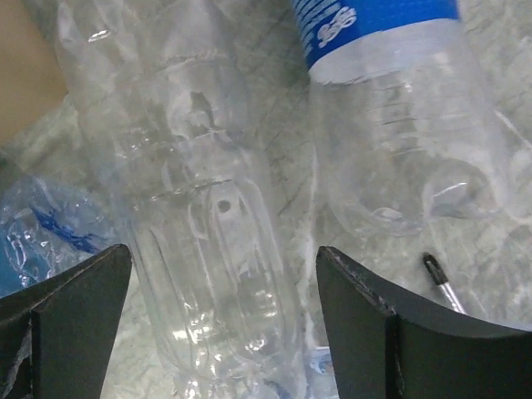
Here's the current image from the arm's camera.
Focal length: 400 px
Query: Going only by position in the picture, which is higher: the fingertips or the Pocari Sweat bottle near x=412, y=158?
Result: the Pocari Sweat bottle near x=412, y=158
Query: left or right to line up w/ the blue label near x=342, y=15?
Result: right
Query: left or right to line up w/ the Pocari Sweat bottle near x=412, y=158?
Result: right
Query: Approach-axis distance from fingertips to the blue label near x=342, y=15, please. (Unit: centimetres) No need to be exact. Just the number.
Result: 4
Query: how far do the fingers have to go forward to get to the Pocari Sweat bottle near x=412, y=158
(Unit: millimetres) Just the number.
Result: 13
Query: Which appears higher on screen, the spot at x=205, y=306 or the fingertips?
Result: the fingertips
